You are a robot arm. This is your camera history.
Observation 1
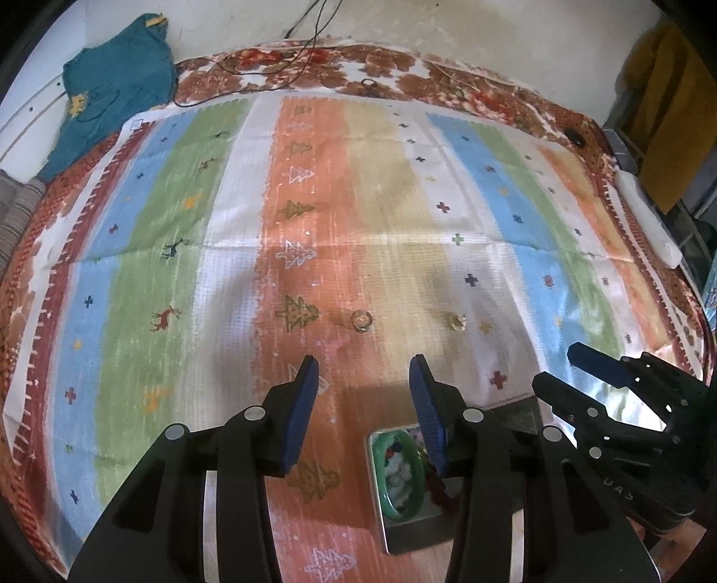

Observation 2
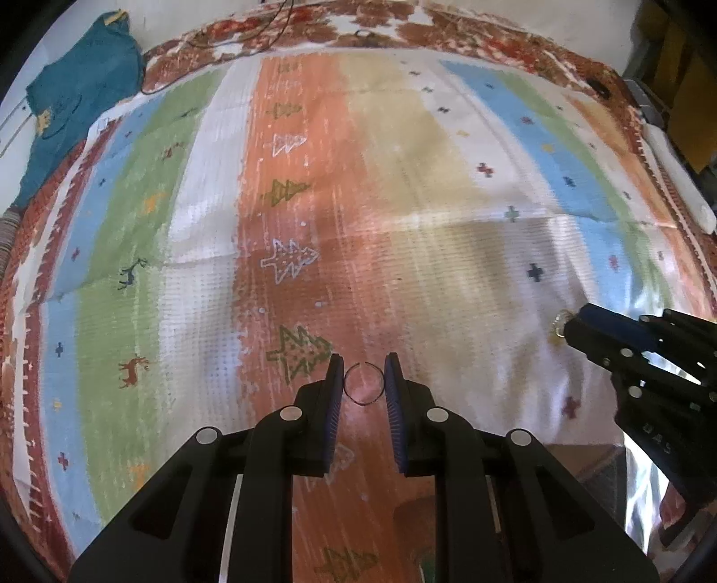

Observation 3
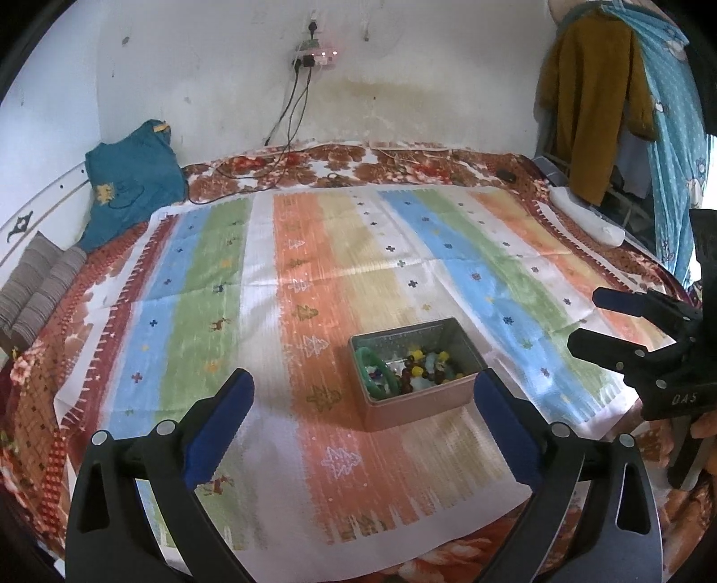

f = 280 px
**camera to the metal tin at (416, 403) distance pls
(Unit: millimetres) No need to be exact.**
265 millimeters.

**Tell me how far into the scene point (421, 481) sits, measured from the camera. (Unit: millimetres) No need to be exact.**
231 millimeters.

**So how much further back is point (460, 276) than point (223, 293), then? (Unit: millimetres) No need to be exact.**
80 millimeters.

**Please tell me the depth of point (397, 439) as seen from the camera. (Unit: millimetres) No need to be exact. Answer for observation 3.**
274 millimeters.

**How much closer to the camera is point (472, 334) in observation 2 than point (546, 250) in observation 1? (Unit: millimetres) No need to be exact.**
177 millimeters.

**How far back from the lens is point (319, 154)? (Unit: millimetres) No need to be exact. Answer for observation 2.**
230 millimeters.

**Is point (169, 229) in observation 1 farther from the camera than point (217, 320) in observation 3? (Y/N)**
N.

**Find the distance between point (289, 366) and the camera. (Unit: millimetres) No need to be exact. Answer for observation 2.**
163 millimeters.

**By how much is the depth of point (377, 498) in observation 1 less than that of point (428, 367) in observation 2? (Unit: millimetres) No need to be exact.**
39 millimeters.

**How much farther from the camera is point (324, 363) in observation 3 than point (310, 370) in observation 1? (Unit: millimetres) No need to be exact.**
238 millimeters.

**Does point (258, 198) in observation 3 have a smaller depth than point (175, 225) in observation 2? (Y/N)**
N.

